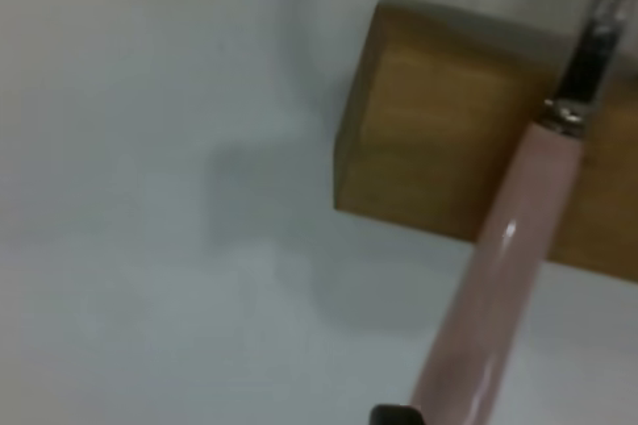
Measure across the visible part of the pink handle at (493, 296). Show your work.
Physical span ≈ 1.1 cm
Opposite edges: (462, 285), (524, 307)
Span in the image = sqrt((524 - 462)^2 + (307 - 285)^2) = 66 px
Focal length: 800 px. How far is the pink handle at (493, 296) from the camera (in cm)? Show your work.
Distance from the camera = focal length * physical span / span in the image = 800 * 1.1 / 66 = 13.3 cm
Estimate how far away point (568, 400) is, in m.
0.188
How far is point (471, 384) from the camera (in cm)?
13.7
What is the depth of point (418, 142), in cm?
13.7
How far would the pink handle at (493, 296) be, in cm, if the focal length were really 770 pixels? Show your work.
Distance from the camera = focal length * physical span / span in the image = 770 * 1.1 / 66 = 12.8 cm
